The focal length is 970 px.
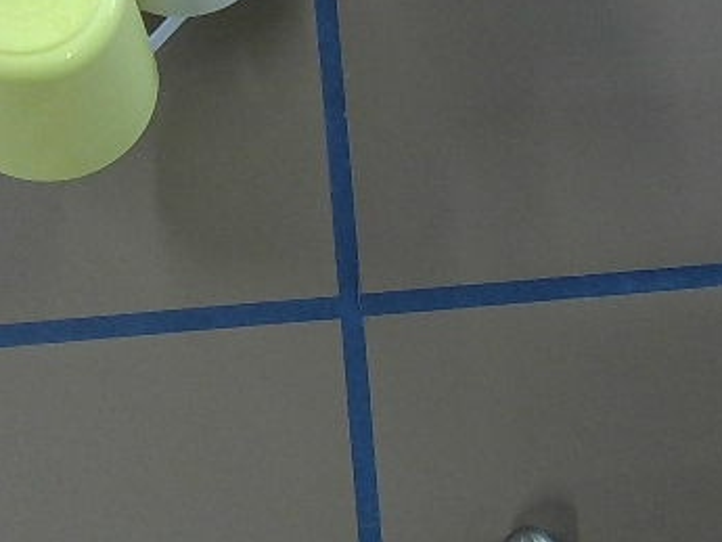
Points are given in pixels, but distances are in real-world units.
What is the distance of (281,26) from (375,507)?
0.694ft

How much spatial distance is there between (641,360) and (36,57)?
10.86 inches

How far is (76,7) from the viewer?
272 millimetres

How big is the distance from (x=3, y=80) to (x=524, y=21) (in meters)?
0.234

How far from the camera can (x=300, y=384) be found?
42.0cm

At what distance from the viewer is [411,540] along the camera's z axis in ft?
1.374

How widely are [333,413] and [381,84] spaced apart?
0.143m

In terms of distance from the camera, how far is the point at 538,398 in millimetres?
419

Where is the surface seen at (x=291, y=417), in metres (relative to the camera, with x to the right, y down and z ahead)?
(-0.029, 0.062, 0.420)

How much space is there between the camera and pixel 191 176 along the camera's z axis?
42.2 cm

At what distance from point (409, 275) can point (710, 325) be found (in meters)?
0.131

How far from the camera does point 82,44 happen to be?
274mm

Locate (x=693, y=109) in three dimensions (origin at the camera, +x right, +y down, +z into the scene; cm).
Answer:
(14.5, -7.0, 41.9)

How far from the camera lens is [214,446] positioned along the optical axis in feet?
1.379

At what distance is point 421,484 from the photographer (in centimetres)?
41.9

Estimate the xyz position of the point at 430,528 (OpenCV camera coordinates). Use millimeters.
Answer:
(29, 109, 419)

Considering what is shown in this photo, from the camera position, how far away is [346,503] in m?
0.419

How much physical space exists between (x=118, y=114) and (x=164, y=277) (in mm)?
121
